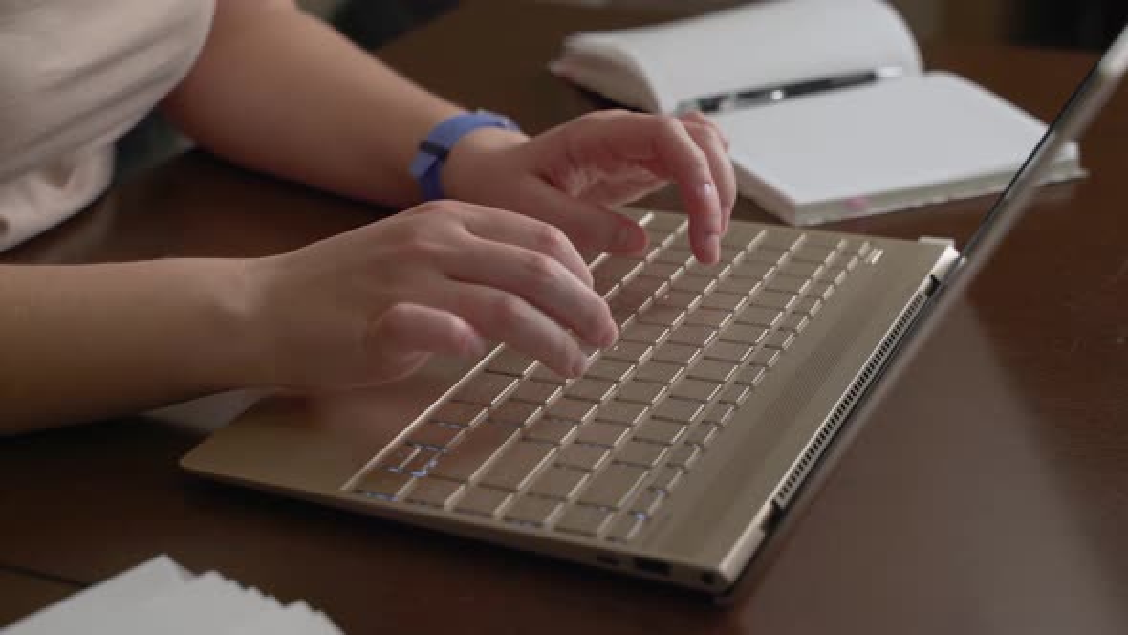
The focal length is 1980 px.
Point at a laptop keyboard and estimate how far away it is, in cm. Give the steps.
Pixel: (622, 389)
Endpoints: (396, 503), (867, 243)
Apparent span = sqrt((867 - 396)^2 + (503 - 243)^2) = 538 px
Actual span: about 20.5 cm
Distance = focal length * actual span / apparent span = 1980 * 20.5 / 538 = 75.4 cm
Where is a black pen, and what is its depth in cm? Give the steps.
Pixel: (784, 90)
Endpoints: (677, 109), (903, 71)
Apparent span = sqrt((903 - 677)^2 + (109 - 71)^2) = 229 px
Actual span: about 12.9 cm
Distance = focal length * actual span / apparent span = 1980 * 12.9 / 229 = 111.5 cm
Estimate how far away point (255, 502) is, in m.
0.747
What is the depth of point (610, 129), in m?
0.894
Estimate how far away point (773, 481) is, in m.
0.697
